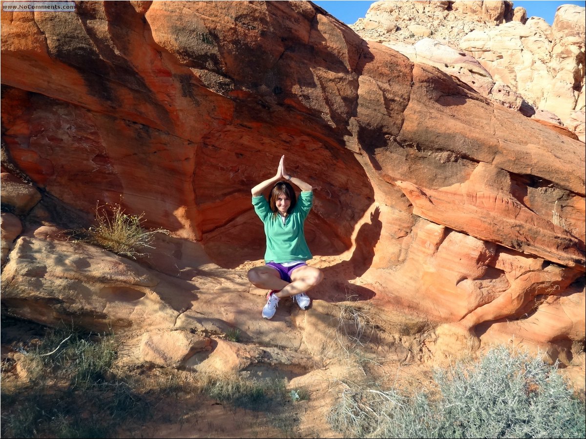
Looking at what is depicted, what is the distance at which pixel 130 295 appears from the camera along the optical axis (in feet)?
11.6

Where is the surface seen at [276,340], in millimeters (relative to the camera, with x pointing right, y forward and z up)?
(-150, 3691, -1114)

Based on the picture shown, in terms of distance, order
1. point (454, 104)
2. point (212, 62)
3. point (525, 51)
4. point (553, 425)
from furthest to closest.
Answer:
point (525, 51)
point (454, 104)
point (212, 62)
point (553, 425)

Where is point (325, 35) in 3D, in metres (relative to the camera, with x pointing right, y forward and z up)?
(0.33, 3.97, 1.81)

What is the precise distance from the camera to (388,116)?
4191 millimetres

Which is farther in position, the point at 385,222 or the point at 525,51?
the point at 525,51

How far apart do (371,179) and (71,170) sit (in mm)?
3287

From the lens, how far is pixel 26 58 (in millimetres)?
3721

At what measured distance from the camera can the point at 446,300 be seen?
4.15m

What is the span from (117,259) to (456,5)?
12.3 meters

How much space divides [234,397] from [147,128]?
9.55 ft

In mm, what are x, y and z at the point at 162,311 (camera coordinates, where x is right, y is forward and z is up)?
(-1125, 3463, -797)

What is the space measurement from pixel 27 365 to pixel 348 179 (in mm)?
3648

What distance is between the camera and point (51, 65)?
3.81 m

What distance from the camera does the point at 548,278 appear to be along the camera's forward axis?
13.2 ft

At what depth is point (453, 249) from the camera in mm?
4117

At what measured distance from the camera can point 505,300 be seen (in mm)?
4043

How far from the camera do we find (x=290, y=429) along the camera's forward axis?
2904mm

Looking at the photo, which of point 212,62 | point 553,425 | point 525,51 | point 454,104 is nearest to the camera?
point 553,425

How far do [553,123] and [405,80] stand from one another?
3.04 meters

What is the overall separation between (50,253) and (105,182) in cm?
131

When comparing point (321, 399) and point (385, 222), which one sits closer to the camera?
point (321, 399)
